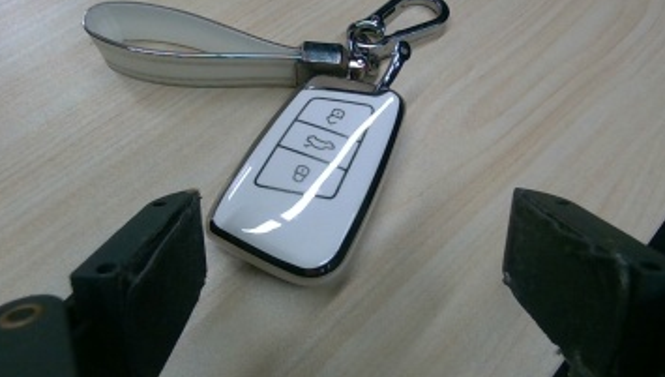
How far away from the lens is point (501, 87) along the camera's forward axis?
0.486ft

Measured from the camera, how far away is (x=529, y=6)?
0.545ft

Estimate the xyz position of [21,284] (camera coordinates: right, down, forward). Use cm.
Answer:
(-8.7, 2.7, 11.2)

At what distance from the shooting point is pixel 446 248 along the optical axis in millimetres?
123

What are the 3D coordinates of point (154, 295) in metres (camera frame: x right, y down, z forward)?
(-0.030, 0.018, 0.068)

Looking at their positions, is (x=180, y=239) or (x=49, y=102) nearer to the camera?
(x=180, y=239)

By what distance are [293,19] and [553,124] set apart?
0.339 feet

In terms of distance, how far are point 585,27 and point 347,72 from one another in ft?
0.342

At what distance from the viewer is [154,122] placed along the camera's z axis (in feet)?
0.444

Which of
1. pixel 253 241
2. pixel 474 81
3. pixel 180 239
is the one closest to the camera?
pixel 180 239

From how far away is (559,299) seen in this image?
7.5cm

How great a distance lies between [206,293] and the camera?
11.4cm

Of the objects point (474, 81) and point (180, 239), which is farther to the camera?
point (474, 81)

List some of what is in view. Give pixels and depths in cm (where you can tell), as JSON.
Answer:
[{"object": "key fob", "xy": [310, 184], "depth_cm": 11.3}, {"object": "metal clip", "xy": [398, 21], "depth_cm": 15.9}, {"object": "strap", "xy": [180, 45]}]

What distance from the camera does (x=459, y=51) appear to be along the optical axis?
0.154 m

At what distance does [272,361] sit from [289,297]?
17 millimetres

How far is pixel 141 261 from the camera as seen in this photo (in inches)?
2.58

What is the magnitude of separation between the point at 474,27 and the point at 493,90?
3.1 cm
